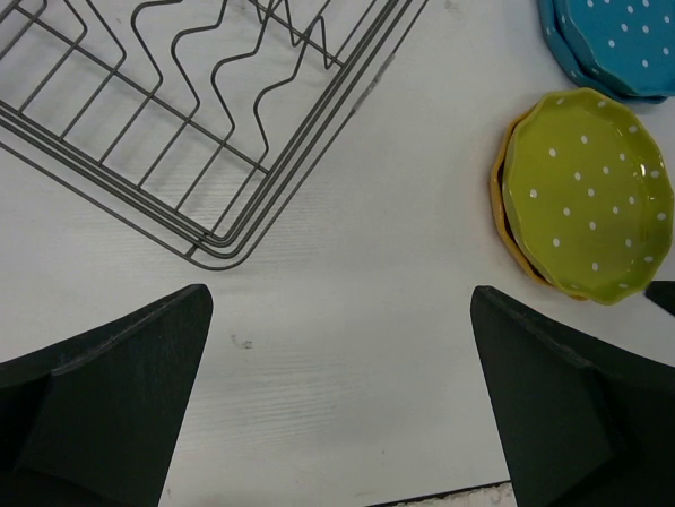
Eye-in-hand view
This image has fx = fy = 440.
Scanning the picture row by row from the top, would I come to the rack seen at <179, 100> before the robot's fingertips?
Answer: Yep.
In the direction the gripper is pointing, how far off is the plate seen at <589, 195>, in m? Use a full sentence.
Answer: The fingertips would draw level with the plate seen at <589, 195> after a forward move of 0.211 m.
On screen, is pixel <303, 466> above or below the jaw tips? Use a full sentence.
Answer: In the picture, pixel <303, 466> is below the jaw tips.
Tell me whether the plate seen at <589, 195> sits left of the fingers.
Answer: Nope
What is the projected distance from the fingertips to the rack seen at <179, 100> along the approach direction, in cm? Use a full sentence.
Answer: The axial distance from the jaws to the rack seen at <179, 100> is 21.8 cm.
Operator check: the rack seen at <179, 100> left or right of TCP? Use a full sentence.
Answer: In this image, the rack seen at <179, 100> sits on the gripper's left.
